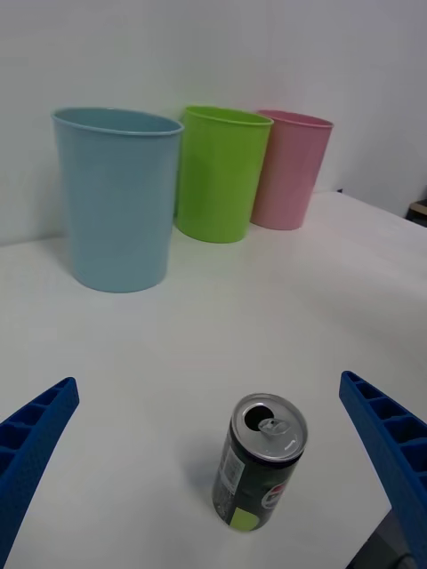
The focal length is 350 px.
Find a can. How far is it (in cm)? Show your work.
Position in the image: (259, 462)
Edge pixels: (222, 454), (291, 472)
Size in pixels = √((291 − 222)² + (472 − 454)²) = 71 px
Physical size ≈ 4.9 cm
Distance = focal length × physical size / size in pixels = 350 × 4.9 / 71 = 24.2 cm
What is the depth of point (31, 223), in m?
0.58
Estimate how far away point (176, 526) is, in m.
0.27
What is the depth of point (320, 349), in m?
0.46
